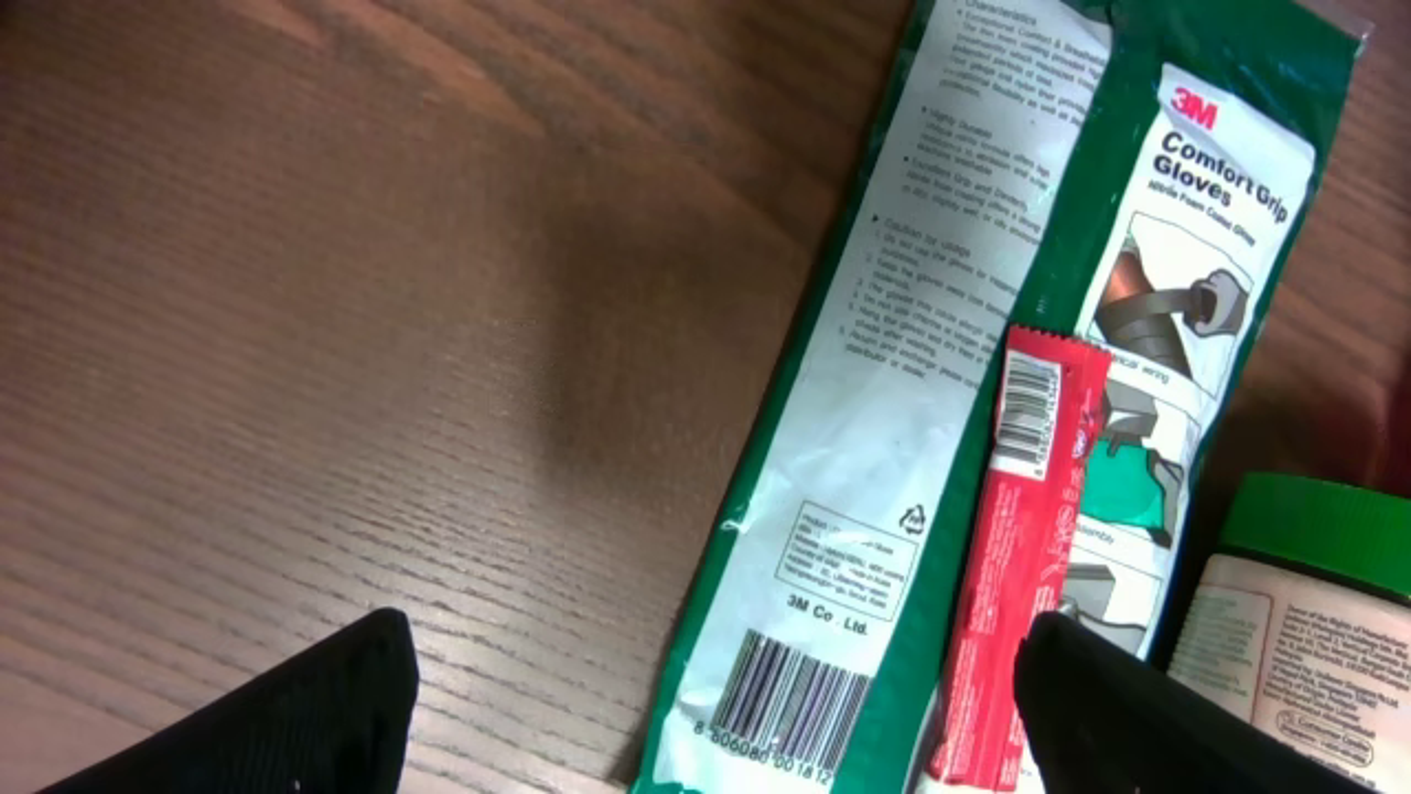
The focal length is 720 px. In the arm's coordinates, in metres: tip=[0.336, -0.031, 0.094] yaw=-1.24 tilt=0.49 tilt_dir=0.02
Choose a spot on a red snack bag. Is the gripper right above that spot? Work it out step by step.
Red snack bag: at (1054, 367)
Spot straight below the gripper: (646, 521)
Offset right in the picture ≈ 0.109 m
Offset up in the picture ≈ 0.044 m
Picture right, in the arm's axes = (cos(yaw), sin(yaw)) = (cos(-1.24), sin(-1.24)) = (0.325, -0.946)
Picture up, in the arm's axes = (-sin(yaw), cos(yaw)) = (0.946, 0.325)
Move = offset right * picture right + offset up * picture up = 0.109 * (0.325, -0.946) + 0.044 * (0.946, 0.325) = (0.077, -0.089) m
Goal = tip + move = (0.336, -0.031) + (0.077, -0.089) = (0.413, -0.120) m
Distance to move = sqrt(0.077^2 + (-0.089)^2) = 0.118 m
Lined up (within 0.02 m)? 0.118 >= 0.02, so no
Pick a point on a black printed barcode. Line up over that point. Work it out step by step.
Black printed barcode: at (790, 702)
Spot straight below the gripper: (646, 521)
Offset right in the picture ≈ 0.038 m
Offset up in the picture ≈ -0.047 m
Picture right, in the arm's axes = (cos(yaw), sin(yaw)) = (cos(-1.24), sin(-1.24)) = (0.325, -0.946)
Picture up, in the arm's axes = (-sin(yaw), cos(yaw)) = (0.946, 0.325)
Move = offset right * picture right + offset up * picture up = 0.038 * (0.325, -0.946) + (-0.047) * (0.946, 0.325) = (-0.032, -0.051) m
Goal = tip + move = (0.336, -0.031) + (-0.032, -0.051) = (0.304, -0.082) m
Distance to move = sqrt((-0.032)^2 + (-0.051)^2) = 0.060 m
Already lined up (within 0.02 m)? 0.060 >= 0.02, so no
